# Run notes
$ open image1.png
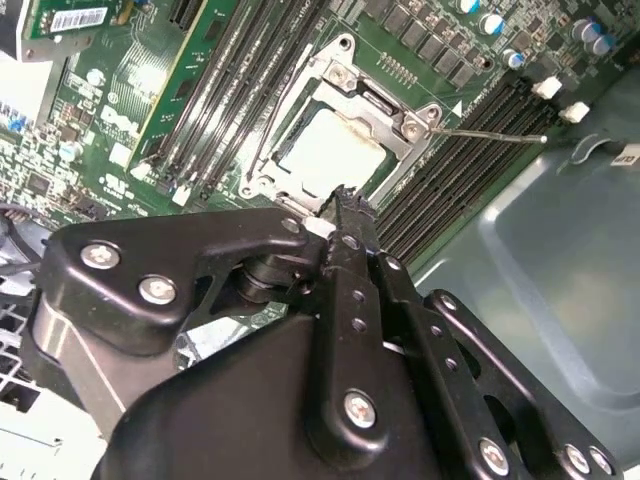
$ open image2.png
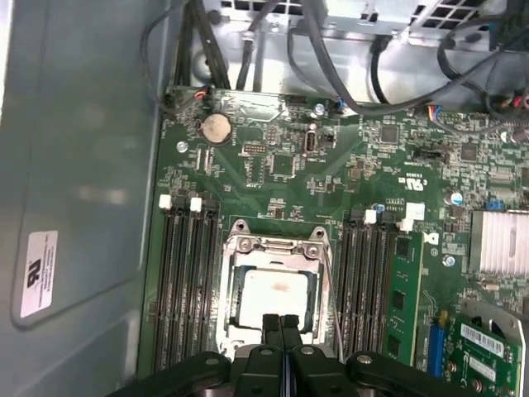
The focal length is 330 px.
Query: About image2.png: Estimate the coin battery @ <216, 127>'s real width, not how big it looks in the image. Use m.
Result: 0.020 meters
